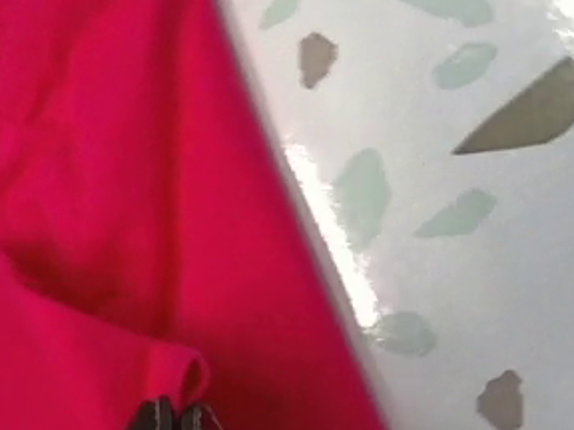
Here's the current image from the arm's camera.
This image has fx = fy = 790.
the spot at pixel 357,397 depth (from camera) (centimetres): 16
depth at the spot at pixel 110,319 (centimetres): 17
est. distance the spot at pixel 176,325 to the spot at pixel 499,130 (centimetres): 8
Distance (the spot at pixel 431,142, the spot at pixel 158,164) (centimetres): 6
